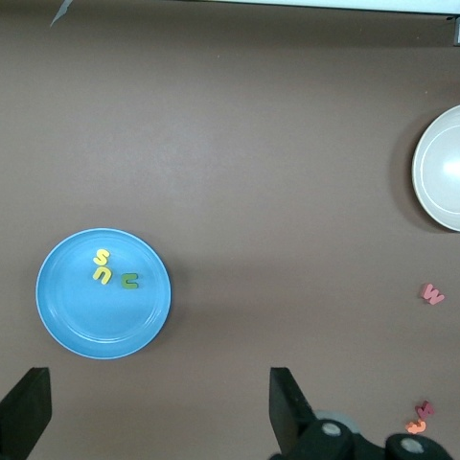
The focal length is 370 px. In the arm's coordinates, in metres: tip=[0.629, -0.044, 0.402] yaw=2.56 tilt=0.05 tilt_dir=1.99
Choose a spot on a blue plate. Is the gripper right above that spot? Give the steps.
Blue plate: pixel (102, 321)
Spot straight below the gripper: (168, 244)
Error right in the picture ~ -0.104 m
Error up in the picture ~ -0.115 m
Picture right, in the arm's axes = (cos(yaw), sin(yaw)) = (cos(2.56), sin(2.56)) = (-0.836, 0.549)
Picture up, in the arm's axes = (-sin(yaw), cos(yaw)) = (-0.549, -0.836)
Move = error right * picture right + error up * picture up = -0.104 * (-0.836, 0.549) + (-0.115) * (-0.549, -0.836) = (0.150, 0.039) m
Target = tip + move = (0.629, -0.044) + (0.150, 0.039) = (0.779, -0.005) m
Distance to move = sqrt(0.150**2 + 0.039**2) = 0.155 m
Lined up (within 0.02 m)? 0.155 >= 0.02, so no
